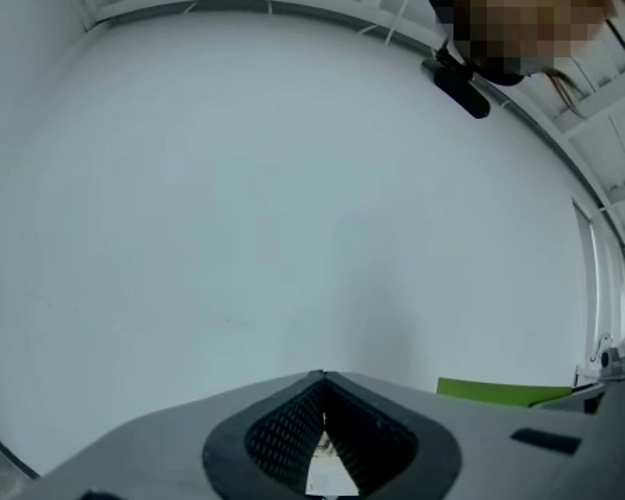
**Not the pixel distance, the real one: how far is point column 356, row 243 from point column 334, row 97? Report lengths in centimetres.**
approx. 64 cm

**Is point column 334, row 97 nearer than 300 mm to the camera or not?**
no

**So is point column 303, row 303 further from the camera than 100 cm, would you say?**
no

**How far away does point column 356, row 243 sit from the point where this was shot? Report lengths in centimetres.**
approx. 62 cm

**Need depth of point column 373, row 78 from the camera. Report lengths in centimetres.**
approx. 86 cm

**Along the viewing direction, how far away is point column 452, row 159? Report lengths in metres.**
approx. 0.81 m

